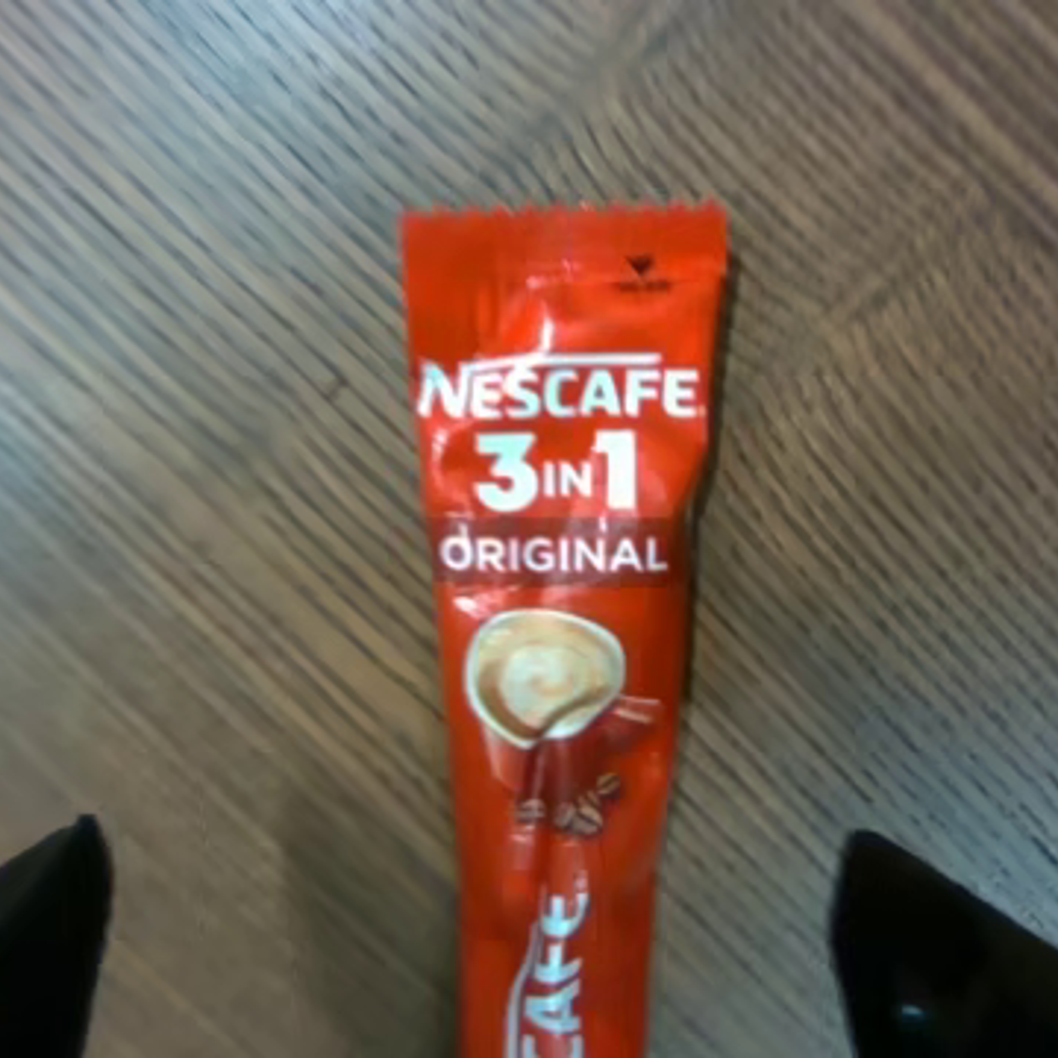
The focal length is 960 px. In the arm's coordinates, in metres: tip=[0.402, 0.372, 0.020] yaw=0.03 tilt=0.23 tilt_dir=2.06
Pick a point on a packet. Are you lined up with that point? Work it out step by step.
Packet: pixel (559, 295)
Spot straight below the gripper: (485, 787)
Gap right in the picture ≈ 0.008 m
Gap up in the picture ≈ 0.057 m
Picture right, in the arm's axes = (cos(yaw), sin(yaw)) = (cos(0.03), sin(0.03)) = (1.000, 0.030)
Picture up, in the arm's axes = (-sin(yaw), cos(yaw)) = (-0.030, 1.000)
Move = gap right × picture right + gap up × picture up = 0.008 × (1.000, 0.030) + 0.057 × (-0.030, 1.000) = (0.006, 0.057) m
New position = tip + move = (0.402, 0.372) + (0.006, 0.057) = (0.408, 0.429) m
Distance to move = √(0.006² + 0.057²) = 0.057 m
Lined up (within 0.02 m)? 0.057 ≥ 0.02, so no
